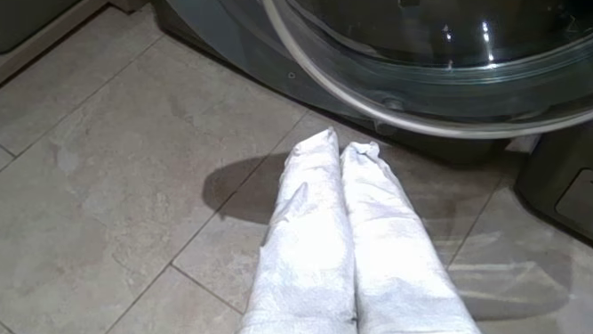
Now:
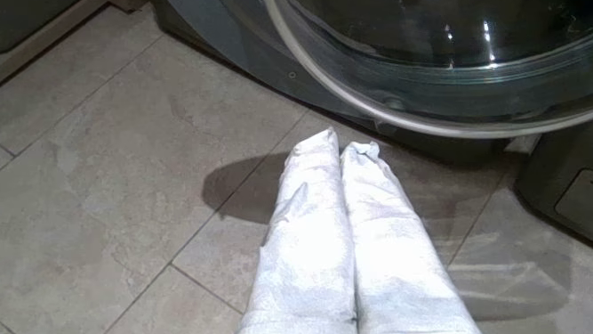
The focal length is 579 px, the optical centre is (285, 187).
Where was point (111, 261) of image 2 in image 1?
[112, 261]
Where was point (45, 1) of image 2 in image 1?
[46, 2]
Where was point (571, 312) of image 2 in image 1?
[572, 311]
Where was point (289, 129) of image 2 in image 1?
[289, 129]
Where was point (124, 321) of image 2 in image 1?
[125, 322]
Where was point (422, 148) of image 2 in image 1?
[422, 148]
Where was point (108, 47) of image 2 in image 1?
[108, 48]
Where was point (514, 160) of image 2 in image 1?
[514, 160]
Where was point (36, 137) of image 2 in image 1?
[37, 138]
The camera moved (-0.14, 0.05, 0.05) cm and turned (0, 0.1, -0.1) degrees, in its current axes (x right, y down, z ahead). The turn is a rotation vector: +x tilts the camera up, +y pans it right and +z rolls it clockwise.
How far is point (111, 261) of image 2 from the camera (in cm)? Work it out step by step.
In image 1: (112, 261)
Lens distortion: small
Corrected for the turn = (112, 261) rotated by (0, -0.1, 0.1) degrees = (111, 261)
Shift in x = 111 - 111 = 0 px, too small to triangulate
Depth ≈ 86.3 cm
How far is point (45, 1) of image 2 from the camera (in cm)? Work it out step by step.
In image 1: (46, 2)
Lens distortion: small
Corrected for the turn = (46, 2) rotated by (0, -0.1, 0.1) degrees = (45, 1)
Shift in x = 45 - 45 = 0 px, too small to triangulate
Depth ≈ 107.8 cm
